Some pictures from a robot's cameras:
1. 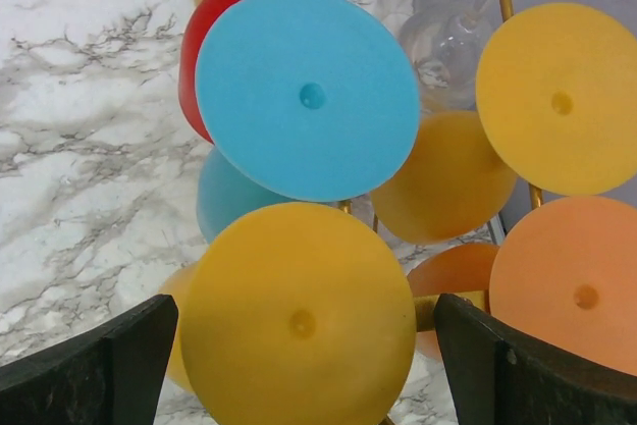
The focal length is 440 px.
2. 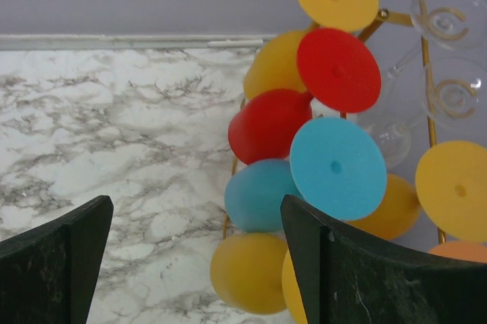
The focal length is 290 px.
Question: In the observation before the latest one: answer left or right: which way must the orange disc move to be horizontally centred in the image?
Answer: left

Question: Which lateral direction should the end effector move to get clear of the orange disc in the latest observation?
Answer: left

